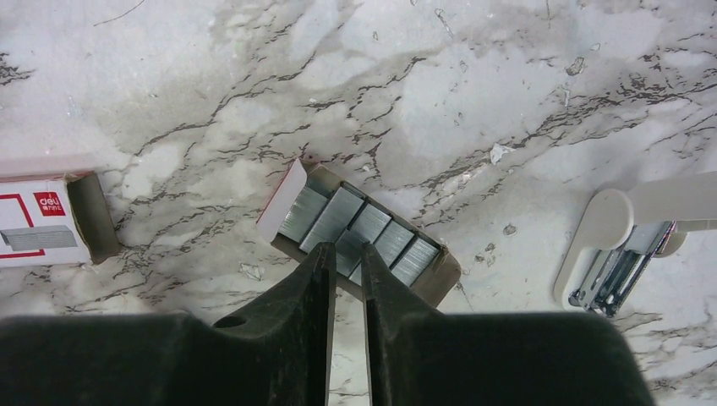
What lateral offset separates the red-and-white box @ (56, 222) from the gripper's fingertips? That's 116 millimetres left.
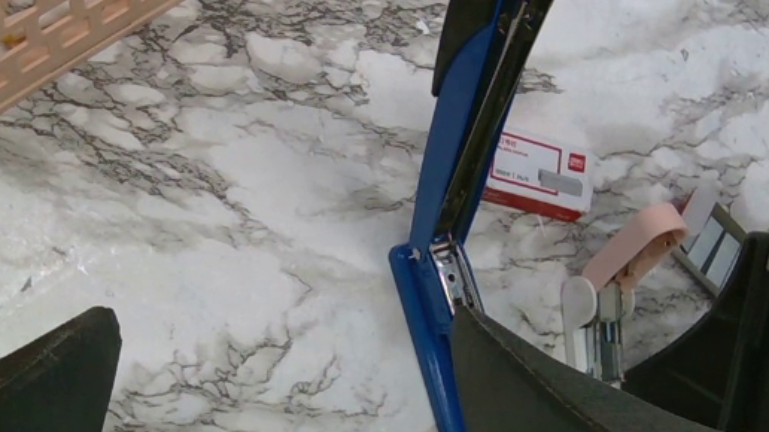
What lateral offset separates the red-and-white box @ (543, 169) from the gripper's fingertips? That's 131 millimetres right.
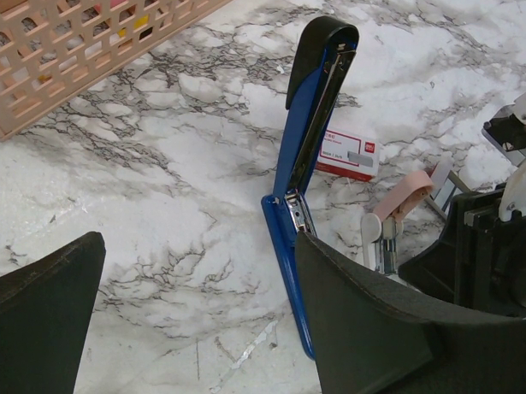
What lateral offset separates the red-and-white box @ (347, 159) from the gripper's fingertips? That's 130 millimetres right.
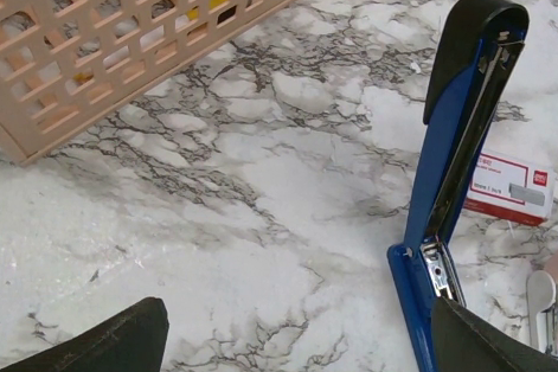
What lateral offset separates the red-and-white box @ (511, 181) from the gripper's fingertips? That's 133 millimetres right.
